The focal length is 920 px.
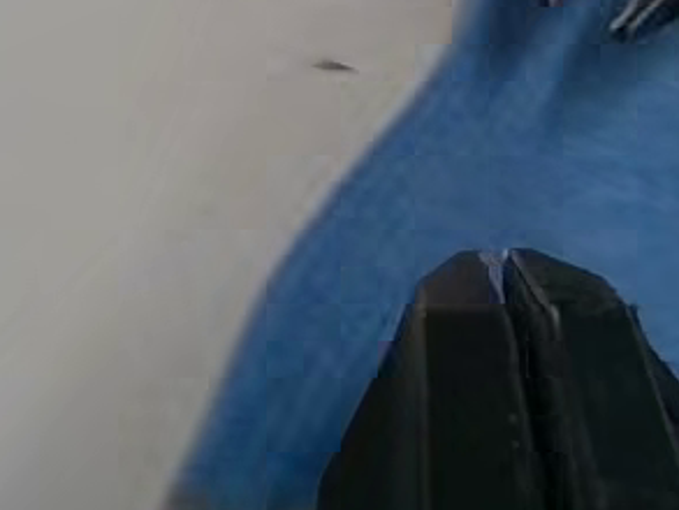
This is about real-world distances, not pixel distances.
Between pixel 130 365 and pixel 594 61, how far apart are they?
9.6cm

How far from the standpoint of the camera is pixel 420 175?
0.14 metres

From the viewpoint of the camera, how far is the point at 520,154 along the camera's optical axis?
5.67 inches

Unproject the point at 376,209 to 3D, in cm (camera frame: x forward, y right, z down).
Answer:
(14.0, 0.6, -0.7)

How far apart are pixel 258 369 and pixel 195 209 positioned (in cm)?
3.5

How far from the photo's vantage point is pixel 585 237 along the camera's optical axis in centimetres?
13.9

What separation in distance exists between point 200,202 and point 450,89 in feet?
0.16

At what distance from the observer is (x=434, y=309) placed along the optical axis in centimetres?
7.8

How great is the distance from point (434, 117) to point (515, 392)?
0.299ft

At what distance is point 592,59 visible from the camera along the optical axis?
0.530ft

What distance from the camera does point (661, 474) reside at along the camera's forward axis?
63 mm

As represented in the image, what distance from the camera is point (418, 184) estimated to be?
0.463 feet

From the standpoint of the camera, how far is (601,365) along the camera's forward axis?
7.0 cm

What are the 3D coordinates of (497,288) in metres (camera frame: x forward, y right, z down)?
(0.083, 0.014, 0.003)

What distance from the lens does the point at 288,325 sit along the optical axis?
0.13m

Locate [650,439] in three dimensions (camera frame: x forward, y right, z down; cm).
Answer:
(6.5, 2.2, 1.3)
